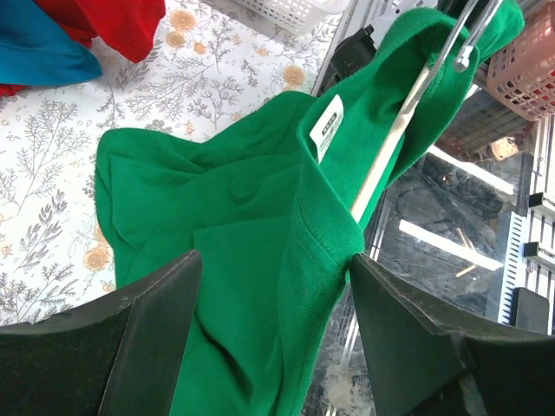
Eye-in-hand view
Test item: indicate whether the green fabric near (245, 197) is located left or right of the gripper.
left
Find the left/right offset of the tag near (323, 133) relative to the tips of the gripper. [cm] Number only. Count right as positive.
2.8
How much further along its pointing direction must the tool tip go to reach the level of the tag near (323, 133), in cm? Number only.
7.1
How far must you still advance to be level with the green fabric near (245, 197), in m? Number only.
0.240
